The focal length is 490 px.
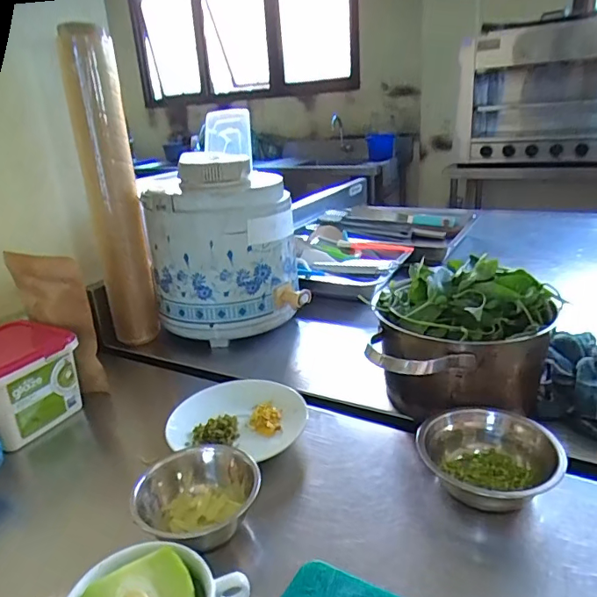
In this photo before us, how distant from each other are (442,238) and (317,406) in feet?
2.878

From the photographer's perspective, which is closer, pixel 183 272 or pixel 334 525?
pixel 334 525

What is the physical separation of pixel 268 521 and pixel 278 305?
0.383m

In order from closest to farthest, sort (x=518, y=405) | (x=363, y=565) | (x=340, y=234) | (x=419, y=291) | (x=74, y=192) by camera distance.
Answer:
(x=363, y=565), (x=518, y=405), (x=419, y=291), (x=74, y=192), (x=340, y=234)

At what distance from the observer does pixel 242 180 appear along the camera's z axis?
2.432ft

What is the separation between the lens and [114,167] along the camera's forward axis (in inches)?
28.07

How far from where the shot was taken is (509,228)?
147.5 centimetres

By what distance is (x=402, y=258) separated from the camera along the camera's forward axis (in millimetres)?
1083

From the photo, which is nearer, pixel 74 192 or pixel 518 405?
pixel 518 405

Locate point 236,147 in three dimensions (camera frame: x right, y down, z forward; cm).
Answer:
(-23.5, -57.6, 187.2)

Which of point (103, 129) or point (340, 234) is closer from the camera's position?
point (103, 129)

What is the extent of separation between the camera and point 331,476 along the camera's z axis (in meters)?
0.501

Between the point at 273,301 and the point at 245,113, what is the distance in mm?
1137

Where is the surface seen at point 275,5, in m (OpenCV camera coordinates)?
(-0.101, -1.267, 2.131)

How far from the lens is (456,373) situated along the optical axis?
0.513 meters

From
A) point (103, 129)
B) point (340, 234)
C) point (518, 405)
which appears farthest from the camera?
point (340, 234)

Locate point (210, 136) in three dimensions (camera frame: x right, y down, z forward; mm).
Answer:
(-335, -614, 1867)

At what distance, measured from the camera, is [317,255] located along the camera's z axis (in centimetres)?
101.1

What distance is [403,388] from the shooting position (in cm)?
56.4

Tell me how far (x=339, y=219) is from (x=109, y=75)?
2.431ft

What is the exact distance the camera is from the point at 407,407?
1.894 ft

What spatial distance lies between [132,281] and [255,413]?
340 millimetres

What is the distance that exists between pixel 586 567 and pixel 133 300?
673 mm
